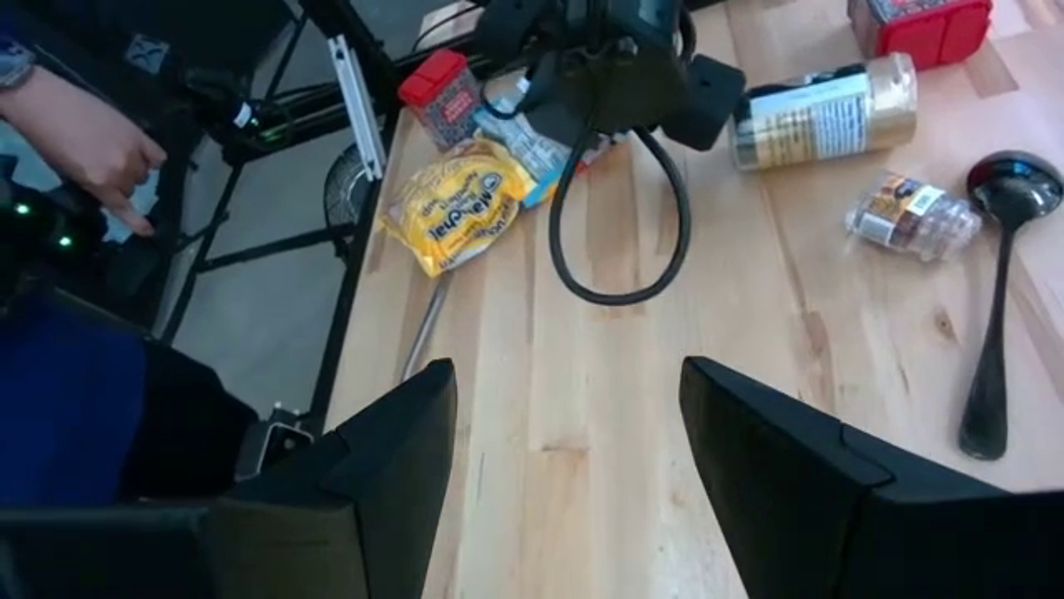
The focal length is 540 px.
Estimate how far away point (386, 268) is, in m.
0.52
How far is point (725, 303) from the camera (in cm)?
36.9
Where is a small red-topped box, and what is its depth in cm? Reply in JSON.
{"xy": [933, 30], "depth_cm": 36.9}
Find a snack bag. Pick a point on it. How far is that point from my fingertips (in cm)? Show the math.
Where the fingertips would meet: at (582, 388), depth ~ 10.9 cm
Snack bag: at (449, 215), depth ~ 45.7 cm
Ahead = object depth - fingertip depth = 45.7 - 10.9 = 34.8 cm
Right of the fingertips ~ -7.8 cm
Down from the fingertips ~ -8.7 cm
Distance = sqrt(ahead**2 + right**2 + down**2) = sqrt(34.8**2 + (-7.8)**2 + (-8.7)**2) = 36.7 cm
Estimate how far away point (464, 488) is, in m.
0.38
